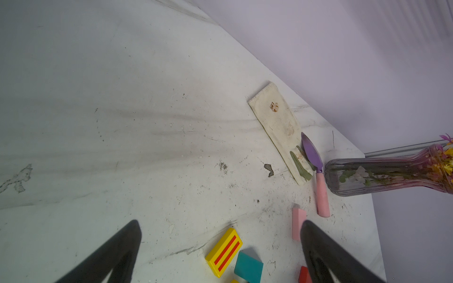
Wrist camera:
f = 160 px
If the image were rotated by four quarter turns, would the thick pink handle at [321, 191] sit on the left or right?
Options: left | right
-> right
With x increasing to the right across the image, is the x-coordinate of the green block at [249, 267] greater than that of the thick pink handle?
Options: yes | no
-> no
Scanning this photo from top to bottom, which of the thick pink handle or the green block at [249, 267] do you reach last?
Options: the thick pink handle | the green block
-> the green block
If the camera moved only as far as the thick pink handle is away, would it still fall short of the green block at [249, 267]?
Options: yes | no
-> no
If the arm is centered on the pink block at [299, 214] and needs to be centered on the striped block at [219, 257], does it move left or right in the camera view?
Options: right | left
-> left
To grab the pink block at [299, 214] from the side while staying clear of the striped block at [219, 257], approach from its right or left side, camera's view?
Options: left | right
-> right
